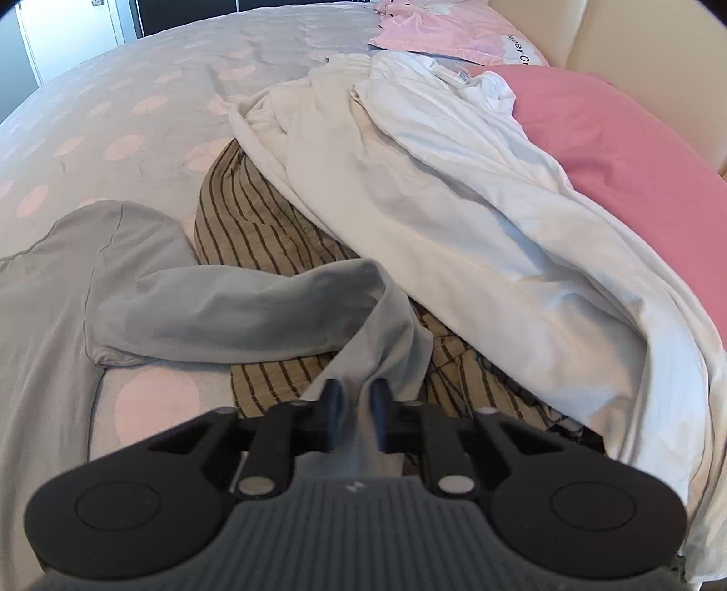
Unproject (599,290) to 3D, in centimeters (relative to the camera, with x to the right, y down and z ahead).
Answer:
(10.9, -0.7, 12.8)

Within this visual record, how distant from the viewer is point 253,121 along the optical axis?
1.004ft

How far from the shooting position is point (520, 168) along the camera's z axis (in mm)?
241

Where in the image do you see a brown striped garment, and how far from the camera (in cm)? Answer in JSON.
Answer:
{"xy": [245, 213], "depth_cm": 25.9}

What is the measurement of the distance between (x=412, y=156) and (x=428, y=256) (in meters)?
0.087

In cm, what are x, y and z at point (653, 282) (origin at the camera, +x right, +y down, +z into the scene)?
(13.3, -1.1, 11.2)

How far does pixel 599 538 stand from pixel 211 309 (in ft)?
0.636

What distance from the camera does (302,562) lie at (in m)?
0.039

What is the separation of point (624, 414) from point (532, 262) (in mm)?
92

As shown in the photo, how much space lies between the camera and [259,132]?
0.292 metres

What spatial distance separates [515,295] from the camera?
163 millimetres

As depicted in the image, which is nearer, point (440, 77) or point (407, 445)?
point (407, 445)

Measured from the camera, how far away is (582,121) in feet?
0.917

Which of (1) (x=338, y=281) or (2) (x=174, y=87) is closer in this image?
(1) (x=338, y=281)

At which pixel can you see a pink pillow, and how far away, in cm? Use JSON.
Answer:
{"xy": [626, 150], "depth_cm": 23.7}

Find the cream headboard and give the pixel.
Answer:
(636, 41)

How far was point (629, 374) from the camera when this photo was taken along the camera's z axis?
10.9 cm

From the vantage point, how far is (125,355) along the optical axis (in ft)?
0.696

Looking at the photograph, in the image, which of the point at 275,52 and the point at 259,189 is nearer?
the point at 259,189

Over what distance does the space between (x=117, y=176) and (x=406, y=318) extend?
0.417 metres

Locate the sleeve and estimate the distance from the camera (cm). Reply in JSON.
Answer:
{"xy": [255, 313], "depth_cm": 17.9}
